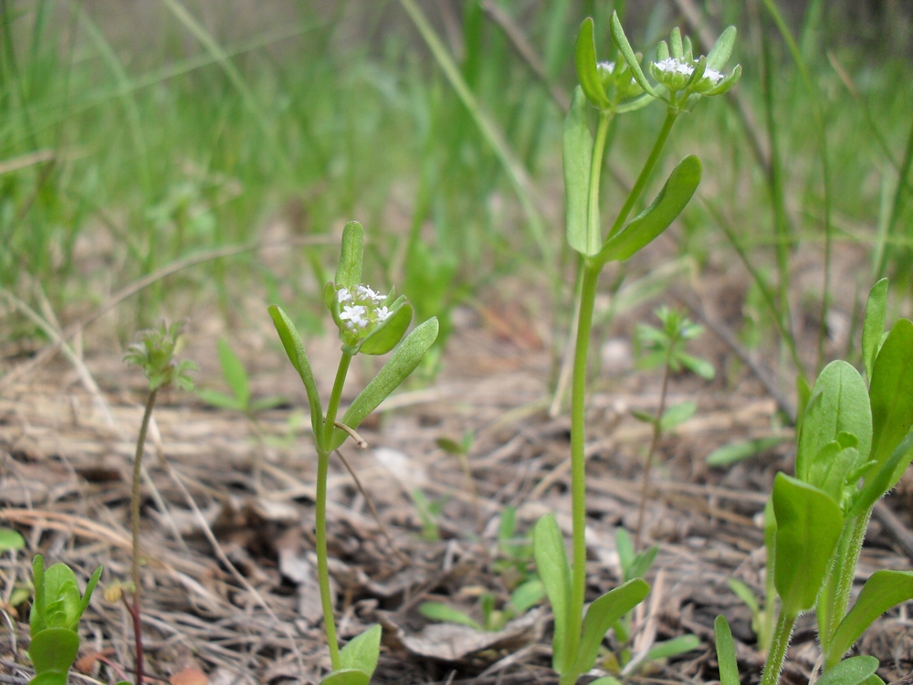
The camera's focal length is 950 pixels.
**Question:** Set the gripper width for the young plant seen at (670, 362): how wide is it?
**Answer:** about 0.015 m

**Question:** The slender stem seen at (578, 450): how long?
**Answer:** about 0.059 m

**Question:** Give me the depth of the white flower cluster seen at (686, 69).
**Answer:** about 0.131 m

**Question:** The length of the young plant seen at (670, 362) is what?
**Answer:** about 0.049 m

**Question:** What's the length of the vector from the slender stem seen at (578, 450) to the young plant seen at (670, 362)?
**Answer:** about 0.055 m

